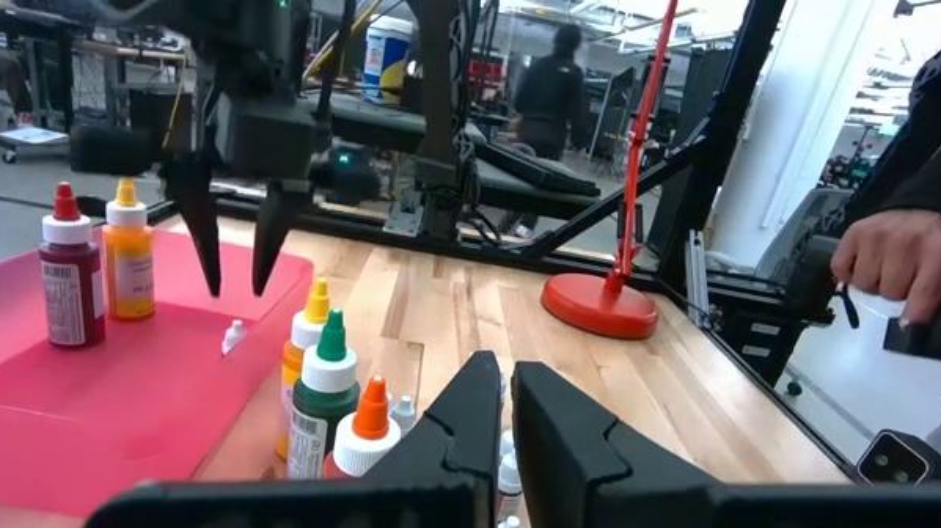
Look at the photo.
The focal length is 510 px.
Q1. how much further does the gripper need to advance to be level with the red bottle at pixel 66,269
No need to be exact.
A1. 26cm

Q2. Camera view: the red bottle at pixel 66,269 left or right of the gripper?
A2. left

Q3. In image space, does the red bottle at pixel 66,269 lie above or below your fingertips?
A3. above

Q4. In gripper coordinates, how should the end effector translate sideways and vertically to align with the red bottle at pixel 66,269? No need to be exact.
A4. left: 30cm / down: 6cm

